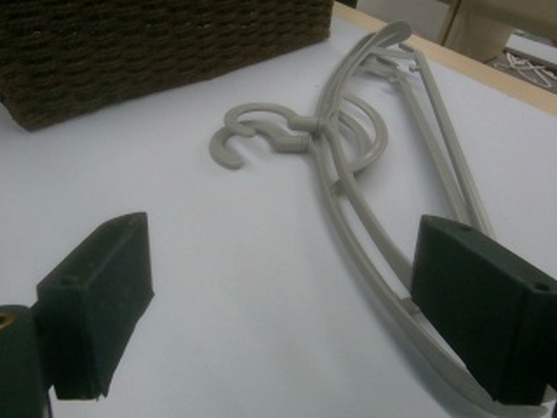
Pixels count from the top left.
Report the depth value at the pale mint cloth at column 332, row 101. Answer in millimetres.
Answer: No pale mint cloth in view, so I can't say.
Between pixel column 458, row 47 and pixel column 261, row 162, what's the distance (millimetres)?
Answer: ~1673 millimetres
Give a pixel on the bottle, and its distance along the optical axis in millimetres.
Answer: I don't see a bottle.
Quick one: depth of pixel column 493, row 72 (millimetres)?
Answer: ~497 millimetres
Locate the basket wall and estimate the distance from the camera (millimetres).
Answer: column 140, row 53, 342 millimetres
